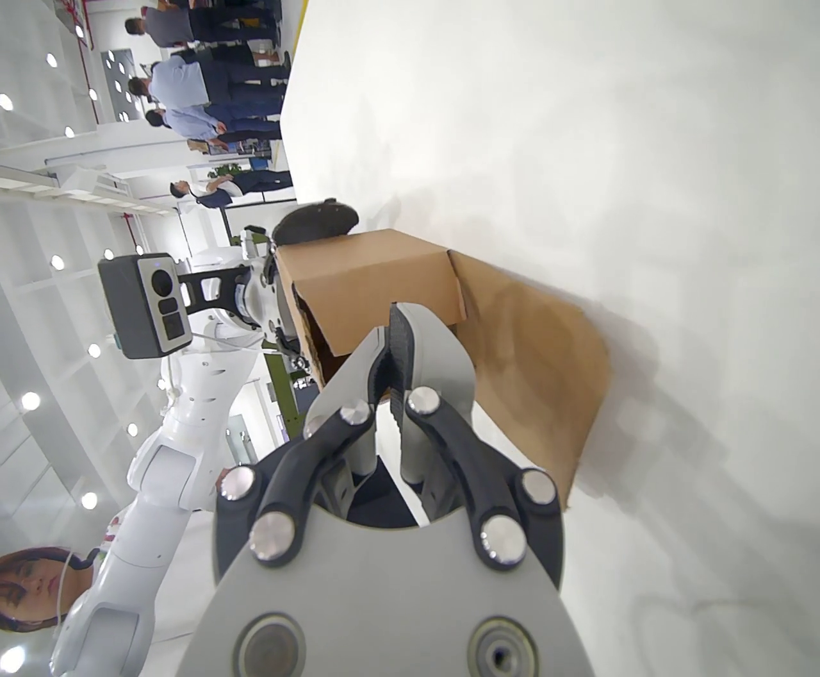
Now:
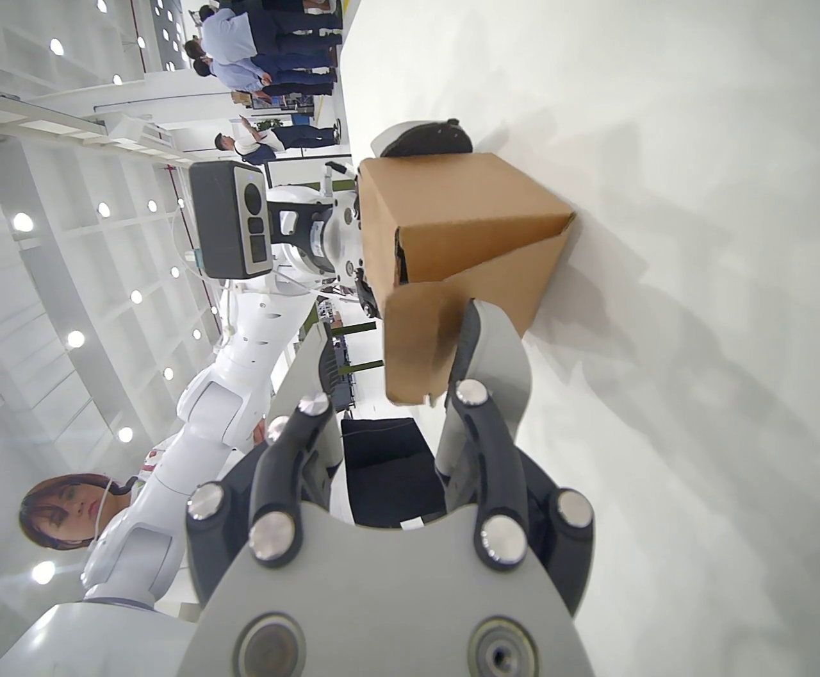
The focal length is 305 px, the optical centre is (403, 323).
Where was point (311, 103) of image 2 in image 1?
[268, 147]
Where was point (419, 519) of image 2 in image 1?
hidden
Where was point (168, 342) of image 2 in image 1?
[131, 395]
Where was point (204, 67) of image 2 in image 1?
[157, 118]
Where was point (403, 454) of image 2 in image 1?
[381, 494]
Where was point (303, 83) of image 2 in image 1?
[258, 130]
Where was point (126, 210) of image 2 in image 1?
[81, 261]
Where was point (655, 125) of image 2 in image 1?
[506, 218]
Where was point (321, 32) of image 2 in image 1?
[273, 82]
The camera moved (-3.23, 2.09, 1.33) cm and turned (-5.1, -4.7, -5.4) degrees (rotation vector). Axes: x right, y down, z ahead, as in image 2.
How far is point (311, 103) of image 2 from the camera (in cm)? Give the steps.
Same point in image 1: (268, 147)
Lens distortion: too large to triangulate
Estimated depth ≈ 378.5 cm
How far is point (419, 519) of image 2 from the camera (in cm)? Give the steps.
Same point in image 1: hidden, so can't triangulate
Estimated depth ≈ 74.3 cm
